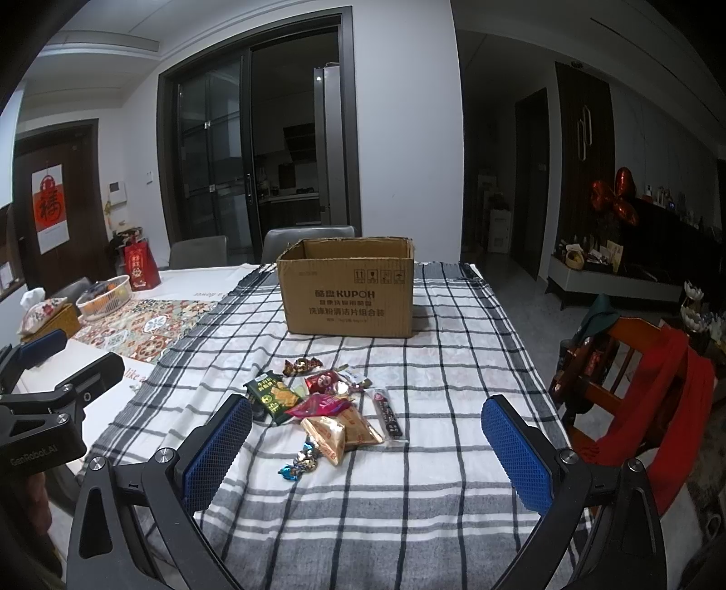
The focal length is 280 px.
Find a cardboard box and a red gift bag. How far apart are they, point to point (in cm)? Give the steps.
Cardboard box: at (341, 285), depth ≈ 46.1 cm
Red gift bag: at (142, 271), depth ≈ 80.4 cm
Difference in the image plane ≈ 82.1 cm
Depth difference = 80.4 - 46.1 = 34.3 cm
Straight-line distance = sqrt(difference in the image plane^2 + depth difference^2) = sqrt(82.1^2 + 34.3^2) = 89.0 cm
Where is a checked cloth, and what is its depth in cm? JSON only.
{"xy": [429, 511], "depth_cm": 22.3}
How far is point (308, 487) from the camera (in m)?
0.253
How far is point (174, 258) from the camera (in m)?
1.029
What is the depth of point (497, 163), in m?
3.054
